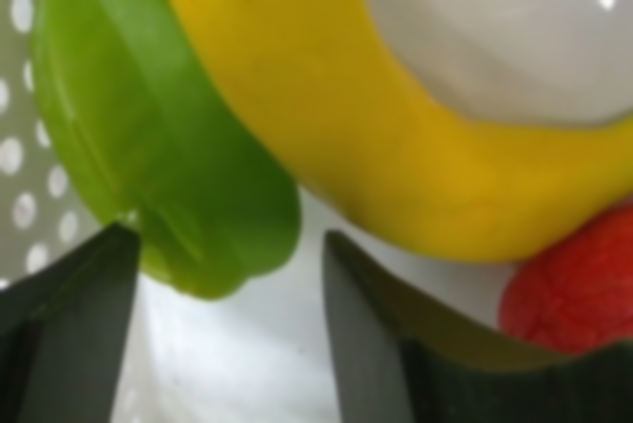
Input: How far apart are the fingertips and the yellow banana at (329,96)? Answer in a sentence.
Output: The distance from the fingertips to the yellow banana at (329,96) is 2.4 in.
